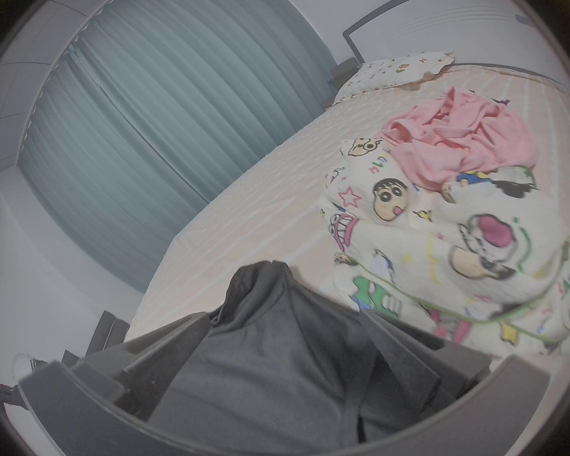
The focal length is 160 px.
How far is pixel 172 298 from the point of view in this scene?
1.339ft

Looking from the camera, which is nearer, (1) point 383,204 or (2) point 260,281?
(1) point 383,204

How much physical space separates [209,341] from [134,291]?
2.456 meters

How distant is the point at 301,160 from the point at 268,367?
0.541 m

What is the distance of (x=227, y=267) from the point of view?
0.337 meters

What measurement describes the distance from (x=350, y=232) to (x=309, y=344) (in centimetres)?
11.0

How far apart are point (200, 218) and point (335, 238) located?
0.938 metres

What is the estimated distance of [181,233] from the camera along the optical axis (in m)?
1.036

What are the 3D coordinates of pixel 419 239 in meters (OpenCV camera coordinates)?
(0.089, 0.007, 0.091)

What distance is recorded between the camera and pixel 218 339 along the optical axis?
18.5 cm

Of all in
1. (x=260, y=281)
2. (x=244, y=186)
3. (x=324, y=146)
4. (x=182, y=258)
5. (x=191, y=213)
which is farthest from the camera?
(x=191, y=213)

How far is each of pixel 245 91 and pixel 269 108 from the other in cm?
24.2

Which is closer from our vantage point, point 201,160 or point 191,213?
point 201,160

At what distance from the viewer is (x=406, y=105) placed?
0.364m

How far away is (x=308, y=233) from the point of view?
26.2cm

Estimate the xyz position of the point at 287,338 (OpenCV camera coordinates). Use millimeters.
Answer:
(3, 115, 152)

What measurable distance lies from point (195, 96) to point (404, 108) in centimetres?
137.8

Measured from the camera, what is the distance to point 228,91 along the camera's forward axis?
102.8 cm

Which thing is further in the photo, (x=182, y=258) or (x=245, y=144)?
(x=245, y=144)

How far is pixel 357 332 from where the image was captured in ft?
0.377

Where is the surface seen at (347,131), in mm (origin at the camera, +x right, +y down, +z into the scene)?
(204, -312, 474)

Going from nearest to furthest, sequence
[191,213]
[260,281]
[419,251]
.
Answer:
[419,251] < [260,281] < [191,213]

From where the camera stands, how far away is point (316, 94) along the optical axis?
48.57 inches
